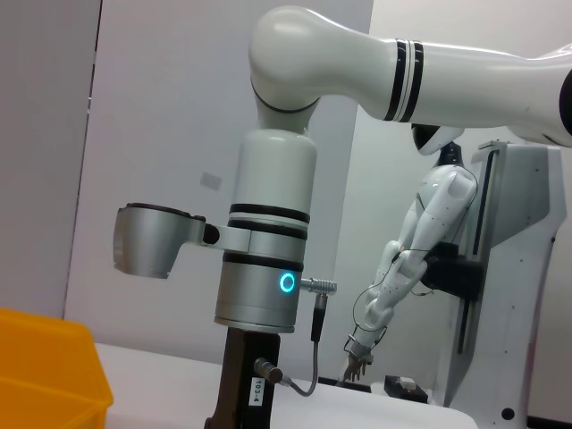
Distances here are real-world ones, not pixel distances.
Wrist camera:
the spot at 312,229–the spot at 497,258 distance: 1.43 metres
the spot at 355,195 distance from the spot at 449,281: 0.77 metres
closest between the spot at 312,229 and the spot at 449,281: the spot at 312,229
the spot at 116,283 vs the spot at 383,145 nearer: the spot at 116,283
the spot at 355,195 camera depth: 2.67 metres
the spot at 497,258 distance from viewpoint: 2.01 metres
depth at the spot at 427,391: 2.48 metres
